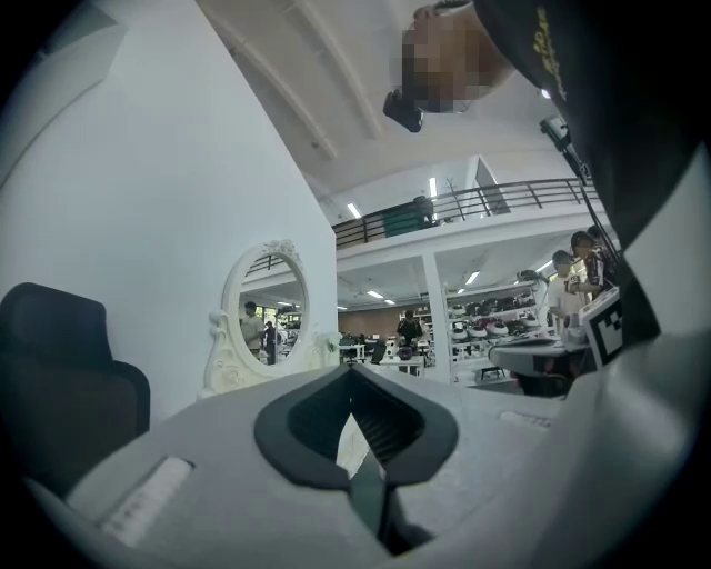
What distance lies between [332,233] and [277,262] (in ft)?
2.30

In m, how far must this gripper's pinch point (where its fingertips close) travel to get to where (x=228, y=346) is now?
0.64

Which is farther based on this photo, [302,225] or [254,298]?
[302,225]

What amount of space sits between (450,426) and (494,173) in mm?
3690

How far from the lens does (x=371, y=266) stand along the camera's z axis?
2757 millimetres

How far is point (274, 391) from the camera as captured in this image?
6.9cm

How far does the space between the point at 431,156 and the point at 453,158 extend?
475 mm

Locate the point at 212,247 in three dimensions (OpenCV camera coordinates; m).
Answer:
(-0.531, -0.137, 0.517)

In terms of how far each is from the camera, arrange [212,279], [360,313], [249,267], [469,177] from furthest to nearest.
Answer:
[360,313] > [469,177] > [249,267] > [212,279]

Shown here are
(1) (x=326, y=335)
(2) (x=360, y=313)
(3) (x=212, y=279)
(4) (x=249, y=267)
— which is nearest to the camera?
(3) (x=212, y=279)

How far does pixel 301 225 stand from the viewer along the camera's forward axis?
1.03m

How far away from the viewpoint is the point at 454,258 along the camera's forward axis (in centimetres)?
249.4

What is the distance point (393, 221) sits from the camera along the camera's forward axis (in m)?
2.77

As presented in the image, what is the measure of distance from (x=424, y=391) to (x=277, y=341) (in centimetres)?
84.3

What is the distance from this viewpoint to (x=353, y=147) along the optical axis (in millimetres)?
2894

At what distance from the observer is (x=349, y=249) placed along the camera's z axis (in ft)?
9.47

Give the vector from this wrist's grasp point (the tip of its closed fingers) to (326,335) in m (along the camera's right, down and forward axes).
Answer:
(-0.178, 0.271, 0.904)

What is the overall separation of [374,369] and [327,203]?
14.681 ft

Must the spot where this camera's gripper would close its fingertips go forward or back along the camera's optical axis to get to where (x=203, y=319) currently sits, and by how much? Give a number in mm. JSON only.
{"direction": "forward", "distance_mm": 355}

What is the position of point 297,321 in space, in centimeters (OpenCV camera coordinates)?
(-32.1, 22.0, 91.7)

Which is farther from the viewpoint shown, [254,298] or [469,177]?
[469,177]

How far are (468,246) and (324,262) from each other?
6.981 ft

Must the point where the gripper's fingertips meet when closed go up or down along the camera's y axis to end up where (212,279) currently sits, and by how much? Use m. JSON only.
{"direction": "up", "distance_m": 0.068}

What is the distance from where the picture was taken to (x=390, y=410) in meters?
0.07

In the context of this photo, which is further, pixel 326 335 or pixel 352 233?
pixel 352 233

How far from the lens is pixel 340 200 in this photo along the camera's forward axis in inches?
153.94

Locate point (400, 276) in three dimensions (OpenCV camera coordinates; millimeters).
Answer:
(923, -142, 3201)
